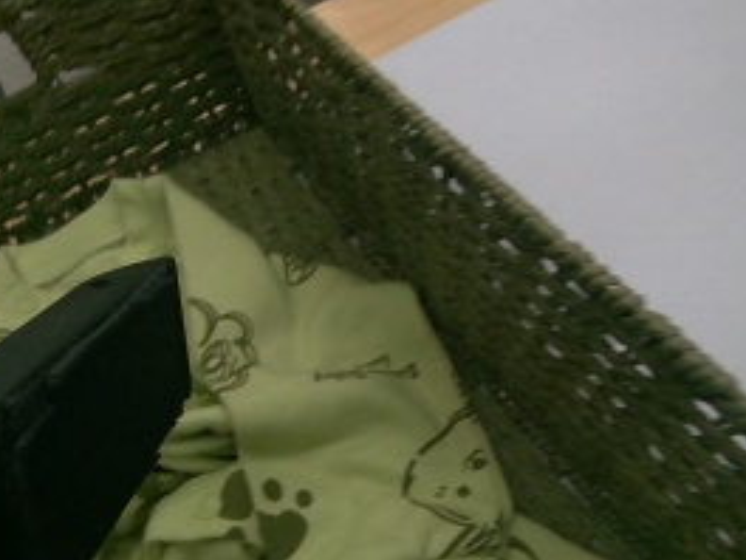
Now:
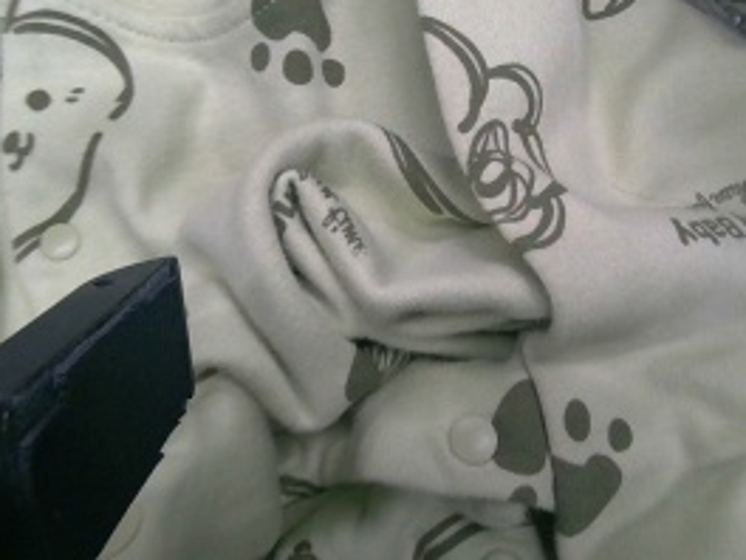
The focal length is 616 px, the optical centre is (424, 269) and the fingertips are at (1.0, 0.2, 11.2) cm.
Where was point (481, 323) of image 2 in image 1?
[209, 445]
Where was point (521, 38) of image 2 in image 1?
[239, 299]
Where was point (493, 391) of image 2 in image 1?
[221, 480]
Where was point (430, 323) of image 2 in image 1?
[181, 446]
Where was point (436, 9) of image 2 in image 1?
[194, 293]
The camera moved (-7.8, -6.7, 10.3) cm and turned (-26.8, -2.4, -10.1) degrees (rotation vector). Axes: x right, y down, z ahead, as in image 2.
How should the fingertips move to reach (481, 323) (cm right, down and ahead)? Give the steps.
Same point in image 1: (209, 445)
Lens distortion: small
Without the rotation = (209, 445) rotated by (26.8, 2.4, 10.1) degrees = (238, 114)
Parallax in x = 238 - 481 = -243 px
Pixels from centre = 238 - 424 = -186 px
Depth = (focal length * move right - pixels from centre * move ahead) / parallax = (616 * (-7.8) - (-186) * 10.3) / (-243) = (-4804.8 - (-1915.8)) / (-243) = -2889 / (-243) = 11.9 cm
Right of the camera = (x - centre x) * depth / focal length = (481 - 424) * 11.9 / 616 = 1.1 cm
Down from the camera = (y - centre y) * depth / focal length = (323 - 269) * 11.9 / 616 = 1.0 cm
From the fingertips = (right, down, depth) - fingertips = (1.1, 1.0, 11.9) - (1.0, 0.2, 11.2) = (0.1, 0.8, 0.7) cm
Between the fingers? maybe
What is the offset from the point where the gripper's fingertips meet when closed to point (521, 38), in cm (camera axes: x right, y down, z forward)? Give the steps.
Same point in image 1: (239, 299)
Lens distortion: small
Without the rotation = (239, 299) rotated by (26.8, 2.4, 10.1) degrees = (274, -38)
Parallax in x = 274 - 521 = -247 px
Pixels from centre = 274 - 424 = -150 px
Depth = (focal length * move right - pixels from centre * move ahead) / parallax = (616 * (-7.8) - (-150) * 10.3) / (-247) = (-4804.8 - (-1545)) / (-247) = -3259.8 / (-247) = 13.2 cm
Right of the camera = (x - centre x) * depth / focal length = (521 - 424) * 13.2 / 616 = 2.1 cm
Down from the camera = (y - centre y) * depth / focal length = (38 - 269) * 13.2 / 616 = -4.9 cm
From the fingertips = (right, down, depth) - fingertips = (2.1, -4.9, 13.2) - (1.0, 0.2, 11.2) = (1.1, -5.1, 2.0) cm
Between the fingers? no
